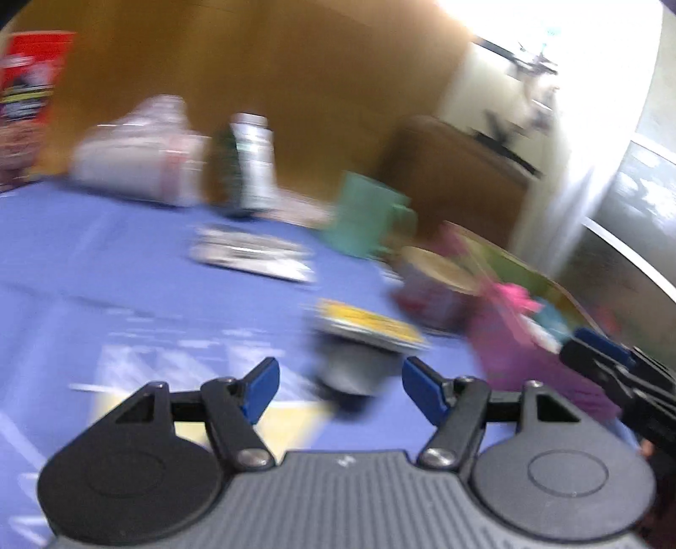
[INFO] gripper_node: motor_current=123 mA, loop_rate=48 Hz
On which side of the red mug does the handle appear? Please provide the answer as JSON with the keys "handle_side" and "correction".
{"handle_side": "right", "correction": "The mug is green, not red."}
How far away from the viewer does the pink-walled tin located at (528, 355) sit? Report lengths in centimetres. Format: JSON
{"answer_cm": 22.4}
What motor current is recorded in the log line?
The recorded motor current is 123 mA.
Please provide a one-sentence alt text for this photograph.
A black gripper with blue tips faces a table covered in blue cloth and scattered with assorted household items.
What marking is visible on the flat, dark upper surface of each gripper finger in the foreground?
A circular outline
